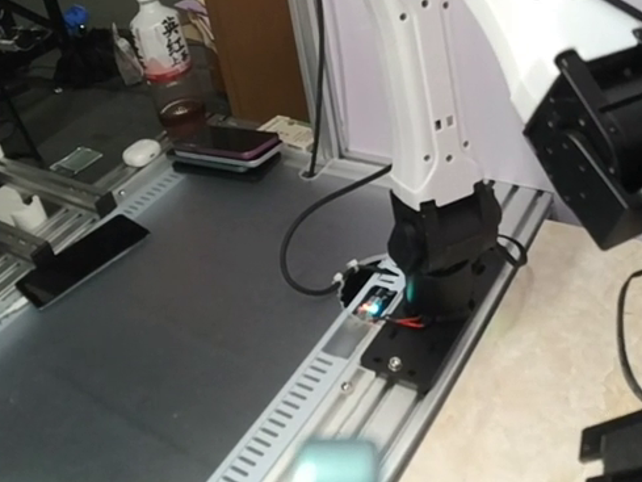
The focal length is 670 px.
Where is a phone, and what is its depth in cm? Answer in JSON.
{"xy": [120, 234], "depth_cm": 80.1}
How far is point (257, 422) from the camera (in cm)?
55.8
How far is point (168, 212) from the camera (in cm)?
84.0
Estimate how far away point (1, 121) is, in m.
3.118
